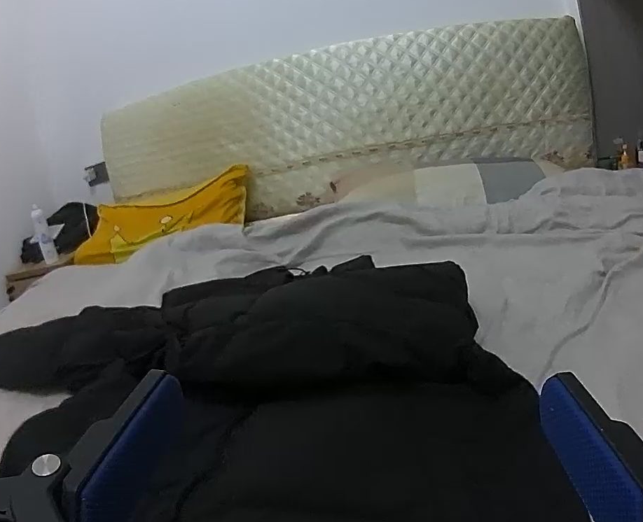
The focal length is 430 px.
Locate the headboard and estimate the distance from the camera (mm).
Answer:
(347,120), 1291 mm

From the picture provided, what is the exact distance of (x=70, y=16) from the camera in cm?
137.0

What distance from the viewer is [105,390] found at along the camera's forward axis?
0.48 meters

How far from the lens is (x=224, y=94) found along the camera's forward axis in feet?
4.36

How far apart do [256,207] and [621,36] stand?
1.39m

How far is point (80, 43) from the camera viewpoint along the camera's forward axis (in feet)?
4.63

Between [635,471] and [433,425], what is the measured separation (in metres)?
0.31

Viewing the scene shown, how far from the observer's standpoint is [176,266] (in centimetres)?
90.0

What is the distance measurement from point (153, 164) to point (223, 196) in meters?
0.39

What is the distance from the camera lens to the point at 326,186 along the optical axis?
1.36m

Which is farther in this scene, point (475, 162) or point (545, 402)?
point (475, 162)

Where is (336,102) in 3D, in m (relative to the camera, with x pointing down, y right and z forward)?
(-0.495, 0.042, 1.281)

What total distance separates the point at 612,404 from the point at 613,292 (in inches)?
9.64

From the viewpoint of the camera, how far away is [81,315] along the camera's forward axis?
2.084 feet

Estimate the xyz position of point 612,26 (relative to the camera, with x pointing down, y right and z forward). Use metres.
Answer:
(-0.771, 0.940, 1.012)

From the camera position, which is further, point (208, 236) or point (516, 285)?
point (208, 236)

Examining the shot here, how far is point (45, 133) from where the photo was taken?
5.240ft

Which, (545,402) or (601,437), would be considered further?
(545,402)
